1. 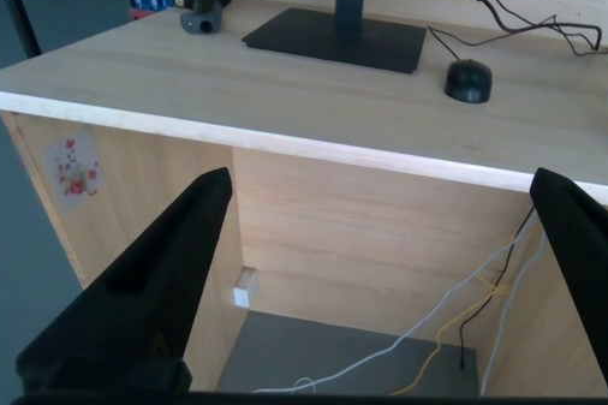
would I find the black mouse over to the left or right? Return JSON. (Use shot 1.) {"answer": "right"}
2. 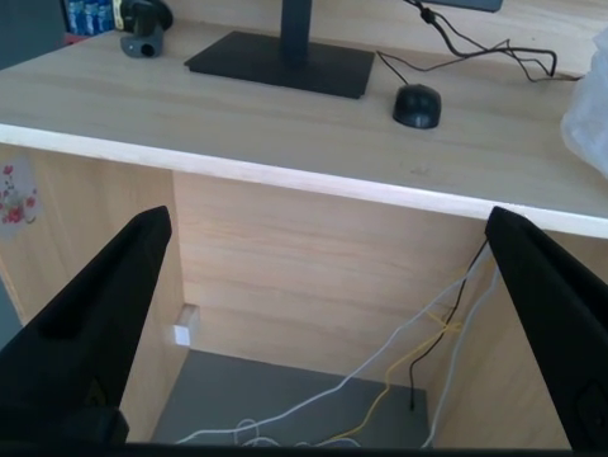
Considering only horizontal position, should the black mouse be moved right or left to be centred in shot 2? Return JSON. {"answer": "left"}
